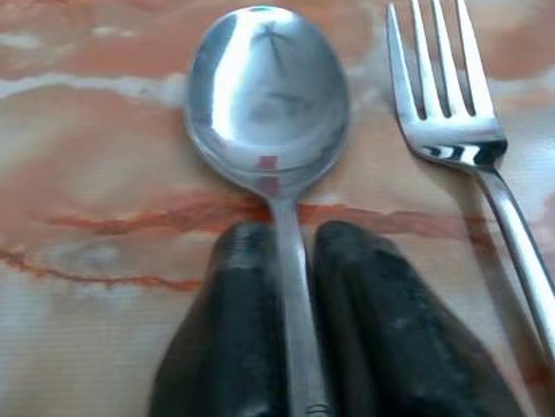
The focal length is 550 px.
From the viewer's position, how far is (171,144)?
0.444 feet

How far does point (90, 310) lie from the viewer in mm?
108

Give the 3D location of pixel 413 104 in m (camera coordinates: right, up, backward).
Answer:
(0.034, 0.026, -0.136)

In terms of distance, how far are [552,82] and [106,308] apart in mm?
122

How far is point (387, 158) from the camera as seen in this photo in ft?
0.415

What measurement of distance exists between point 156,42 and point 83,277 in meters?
0.088

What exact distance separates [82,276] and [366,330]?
0.218ft

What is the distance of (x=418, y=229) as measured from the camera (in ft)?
0.372

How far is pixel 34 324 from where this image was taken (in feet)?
0.349

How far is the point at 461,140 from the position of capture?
12.7 centimetres

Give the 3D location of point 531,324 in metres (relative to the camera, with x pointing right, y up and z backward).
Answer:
(0.044, -0.020, -0.099)

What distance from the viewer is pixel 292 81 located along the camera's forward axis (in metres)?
0.136

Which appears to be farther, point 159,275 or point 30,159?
point 30,159

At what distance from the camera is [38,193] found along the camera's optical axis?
0.130 m

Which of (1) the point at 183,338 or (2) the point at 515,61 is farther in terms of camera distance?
(2) the point at 515,61

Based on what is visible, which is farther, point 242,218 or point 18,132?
point 18,132

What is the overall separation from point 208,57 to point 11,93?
0.209 ft

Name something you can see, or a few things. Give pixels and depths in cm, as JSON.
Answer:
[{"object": "spoon", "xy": [269, 101], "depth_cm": 13.4}, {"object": "fork", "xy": [458, 123], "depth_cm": 13.0}]
